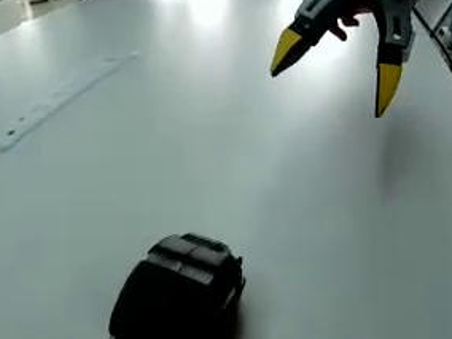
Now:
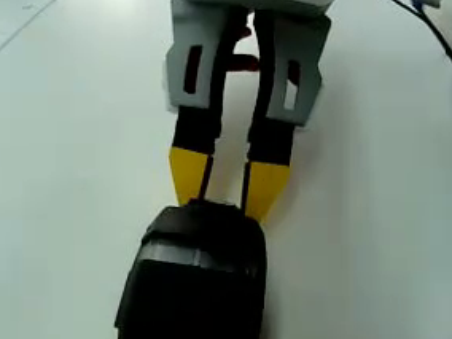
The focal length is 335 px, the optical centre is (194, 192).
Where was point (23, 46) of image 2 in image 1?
[105, 92]
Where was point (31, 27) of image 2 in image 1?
[115, 76]
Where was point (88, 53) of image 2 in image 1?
[159, 109]
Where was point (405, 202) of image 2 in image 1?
[407, 276]
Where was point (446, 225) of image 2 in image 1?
[445, 301]
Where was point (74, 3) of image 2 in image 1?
[155, 61]
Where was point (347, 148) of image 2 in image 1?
[364, 222]
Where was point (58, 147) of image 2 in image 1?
[118, 182]
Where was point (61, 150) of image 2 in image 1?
[120, 185]
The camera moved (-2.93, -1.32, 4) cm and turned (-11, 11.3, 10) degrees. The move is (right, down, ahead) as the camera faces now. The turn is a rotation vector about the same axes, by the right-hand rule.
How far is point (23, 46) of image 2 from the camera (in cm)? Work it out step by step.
Same point in image 1: (105, 92)
Lens distortion: too large to triangulate
Depth ~ 33.1 cm
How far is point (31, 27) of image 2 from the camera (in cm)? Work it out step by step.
Same point in image 1: (115, 76)
Lens distortion: too large to triangulate
Depth ~ 36.0 cm
